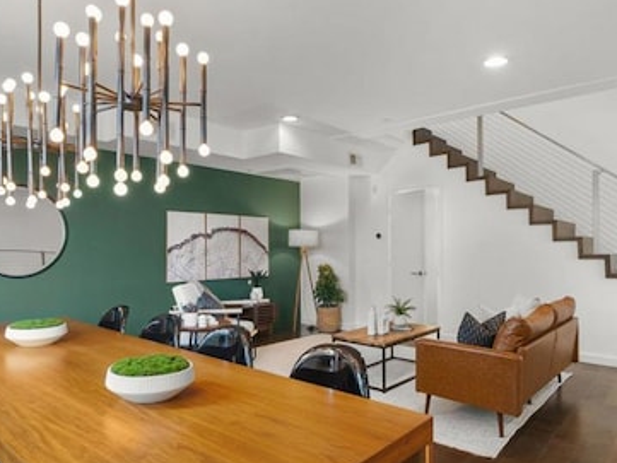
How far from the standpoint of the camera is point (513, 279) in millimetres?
6042

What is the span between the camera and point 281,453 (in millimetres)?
1213

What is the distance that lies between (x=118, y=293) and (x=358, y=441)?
14.3 ft

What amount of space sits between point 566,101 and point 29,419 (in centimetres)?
680

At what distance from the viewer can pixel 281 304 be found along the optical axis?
7.32m

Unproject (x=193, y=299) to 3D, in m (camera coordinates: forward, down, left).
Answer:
(5.37, 0.83, 1.39)

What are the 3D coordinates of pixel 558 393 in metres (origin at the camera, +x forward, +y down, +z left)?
(4.31, 1.45, -2.19)

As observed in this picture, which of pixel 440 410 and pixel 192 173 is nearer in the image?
pixel 440 410

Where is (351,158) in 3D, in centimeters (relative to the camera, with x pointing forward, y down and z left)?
(637, -100, -55)

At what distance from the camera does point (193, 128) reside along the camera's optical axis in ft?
16.8

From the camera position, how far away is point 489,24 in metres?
2.99

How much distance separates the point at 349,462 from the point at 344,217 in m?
6.16

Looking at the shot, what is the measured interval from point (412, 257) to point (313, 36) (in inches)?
173

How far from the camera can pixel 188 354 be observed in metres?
2.38

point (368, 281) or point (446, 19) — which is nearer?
point (446, 19)

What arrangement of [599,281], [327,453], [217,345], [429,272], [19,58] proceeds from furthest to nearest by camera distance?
[429,272] > [599,281] > [19,58] > [217,345] > [327,453]

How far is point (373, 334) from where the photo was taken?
14.8 feet

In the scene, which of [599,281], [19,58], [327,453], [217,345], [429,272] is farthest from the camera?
[429,272]

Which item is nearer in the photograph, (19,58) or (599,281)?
(19,58)

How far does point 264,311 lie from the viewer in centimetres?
628

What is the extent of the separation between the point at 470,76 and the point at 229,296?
13.6 feet

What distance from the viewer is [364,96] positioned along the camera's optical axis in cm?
432

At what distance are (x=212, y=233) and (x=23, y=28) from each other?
3.66 metres
